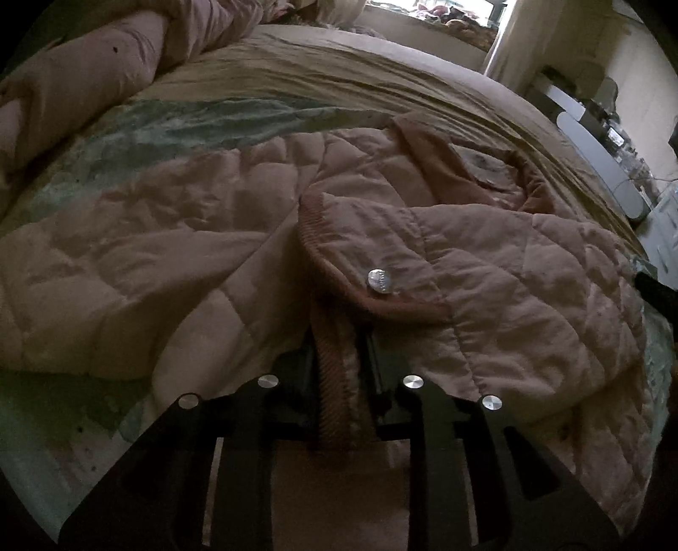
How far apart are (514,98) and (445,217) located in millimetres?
1247

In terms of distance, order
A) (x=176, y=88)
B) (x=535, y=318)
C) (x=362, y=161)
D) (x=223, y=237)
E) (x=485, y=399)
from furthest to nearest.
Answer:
(x=176, y=88) > (x=362, y=161) > (x=223, y=237) > (x=535, y=318) > (x=485, y=399)

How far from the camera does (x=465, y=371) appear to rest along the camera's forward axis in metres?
0.101

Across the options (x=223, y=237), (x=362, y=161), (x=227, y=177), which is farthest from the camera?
(x=362, y=161)

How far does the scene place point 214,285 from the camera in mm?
128

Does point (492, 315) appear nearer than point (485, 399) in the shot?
No

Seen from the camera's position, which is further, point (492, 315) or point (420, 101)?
point (420, 101)

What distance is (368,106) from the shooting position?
0.328 m

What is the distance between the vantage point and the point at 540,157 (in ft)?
1.277

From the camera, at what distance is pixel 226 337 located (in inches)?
4.44

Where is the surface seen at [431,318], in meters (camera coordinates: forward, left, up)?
(0.113, -0.042, -0.022)

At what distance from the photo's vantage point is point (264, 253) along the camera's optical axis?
0.141 metres

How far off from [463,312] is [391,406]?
0.065m

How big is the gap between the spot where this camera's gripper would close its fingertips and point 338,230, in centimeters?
5.5

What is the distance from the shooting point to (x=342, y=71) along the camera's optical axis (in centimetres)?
42.4

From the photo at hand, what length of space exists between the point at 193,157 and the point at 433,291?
20.3 cm

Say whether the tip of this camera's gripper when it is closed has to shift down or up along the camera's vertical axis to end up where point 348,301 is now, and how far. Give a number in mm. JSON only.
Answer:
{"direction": "up", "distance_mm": 21}

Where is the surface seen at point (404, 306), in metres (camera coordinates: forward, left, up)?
(0.112, -0.028, -0.016)

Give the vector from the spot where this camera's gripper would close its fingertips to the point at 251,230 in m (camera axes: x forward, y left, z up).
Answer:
(0.020, 0.054, 0.058)

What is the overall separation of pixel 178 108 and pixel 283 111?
0.170 meters

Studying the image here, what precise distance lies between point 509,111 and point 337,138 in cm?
73.1

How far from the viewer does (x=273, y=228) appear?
0.506 feet

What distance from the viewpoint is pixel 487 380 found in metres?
0.095

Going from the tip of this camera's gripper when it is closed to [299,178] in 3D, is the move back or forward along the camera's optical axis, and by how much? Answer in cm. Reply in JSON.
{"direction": "forward", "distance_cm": 5.0}

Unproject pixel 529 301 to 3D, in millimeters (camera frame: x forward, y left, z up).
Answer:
(114, -104, -17)

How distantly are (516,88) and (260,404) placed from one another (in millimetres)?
2841

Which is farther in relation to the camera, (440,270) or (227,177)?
(227,177)
